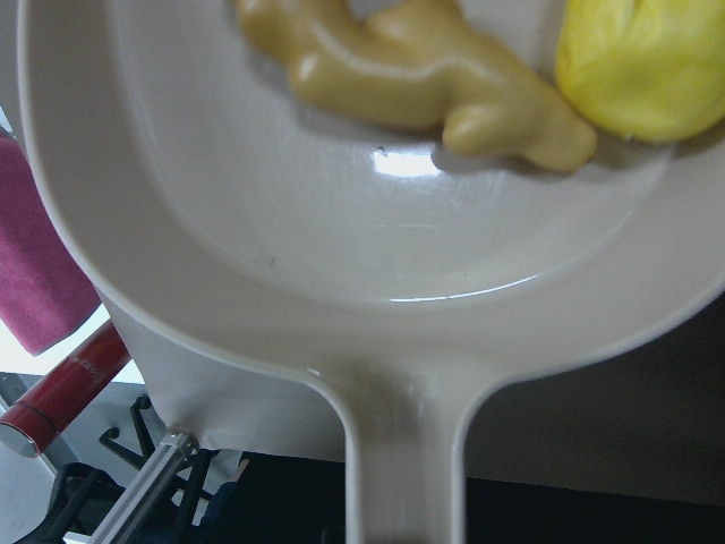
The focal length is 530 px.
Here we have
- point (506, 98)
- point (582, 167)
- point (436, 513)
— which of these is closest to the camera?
point (436, 513)

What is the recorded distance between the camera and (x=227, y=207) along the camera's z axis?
18.9 centimetres

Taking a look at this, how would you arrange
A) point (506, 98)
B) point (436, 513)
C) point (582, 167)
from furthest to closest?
1. point (582, 167)
2. point (506, 98)
3. point (436, 513)

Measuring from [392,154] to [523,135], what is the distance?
0.151 ft

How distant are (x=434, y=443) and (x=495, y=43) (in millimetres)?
117

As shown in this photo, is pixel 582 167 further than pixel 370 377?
Yes

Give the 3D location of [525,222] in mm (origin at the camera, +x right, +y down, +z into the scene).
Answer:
(56, -18, 183)

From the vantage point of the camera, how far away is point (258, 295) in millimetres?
177

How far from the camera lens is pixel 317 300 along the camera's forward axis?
0.598 feet

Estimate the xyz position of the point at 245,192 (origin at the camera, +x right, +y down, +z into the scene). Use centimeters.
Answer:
(-4.2, -3.0, 18.9)

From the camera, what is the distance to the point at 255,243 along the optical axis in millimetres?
187

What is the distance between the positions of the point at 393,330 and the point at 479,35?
0.307 ft

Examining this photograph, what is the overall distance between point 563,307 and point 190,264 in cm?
11.9

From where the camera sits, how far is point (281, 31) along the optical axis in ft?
0.538

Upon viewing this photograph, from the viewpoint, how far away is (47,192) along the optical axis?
15.3cm

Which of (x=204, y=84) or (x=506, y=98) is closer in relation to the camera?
(x=506, y=98)

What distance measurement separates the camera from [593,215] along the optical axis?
17.8 cm

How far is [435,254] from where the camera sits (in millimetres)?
185

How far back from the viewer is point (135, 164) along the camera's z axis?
0.595ft

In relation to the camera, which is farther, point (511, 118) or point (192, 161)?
point (192, 161)

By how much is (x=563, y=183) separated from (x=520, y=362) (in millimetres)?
72

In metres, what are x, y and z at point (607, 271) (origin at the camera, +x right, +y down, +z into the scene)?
(0.076, -0.001, 0.163)
